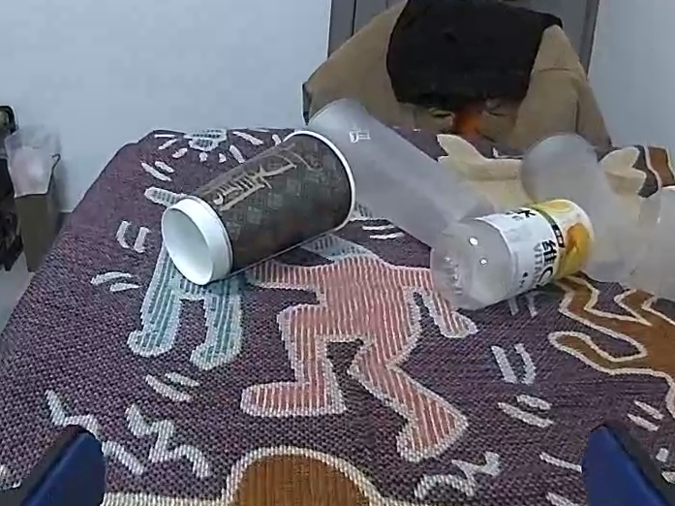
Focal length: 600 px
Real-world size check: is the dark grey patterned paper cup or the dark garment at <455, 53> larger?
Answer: The dark garment.
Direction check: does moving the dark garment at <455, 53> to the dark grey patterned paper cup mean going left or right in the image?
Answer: Left.
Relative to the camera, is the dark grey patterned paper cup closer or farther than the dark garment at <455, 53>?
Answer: Closer.
